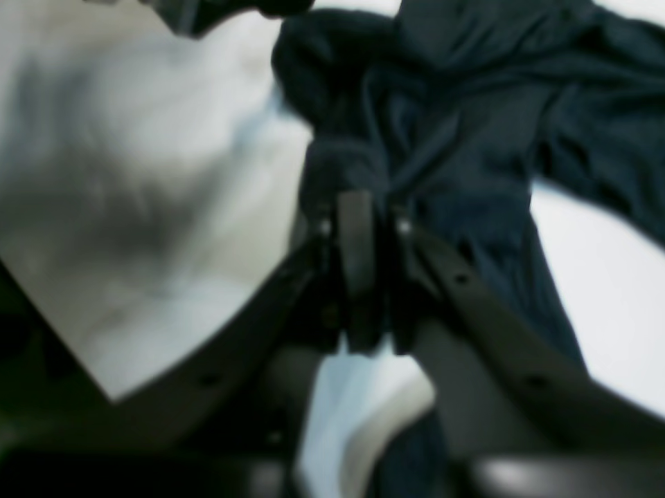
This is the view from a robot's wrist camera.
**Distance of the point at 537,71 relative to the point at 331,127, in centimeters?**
15cm

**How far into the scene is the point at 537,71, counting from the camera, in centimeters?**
25cm

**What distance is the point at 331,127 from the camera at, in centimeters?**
24cm

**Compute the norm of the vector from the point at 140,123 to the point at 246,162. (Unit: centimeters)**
7cm

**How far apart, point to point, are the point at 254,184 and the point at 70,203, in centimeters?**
10cm

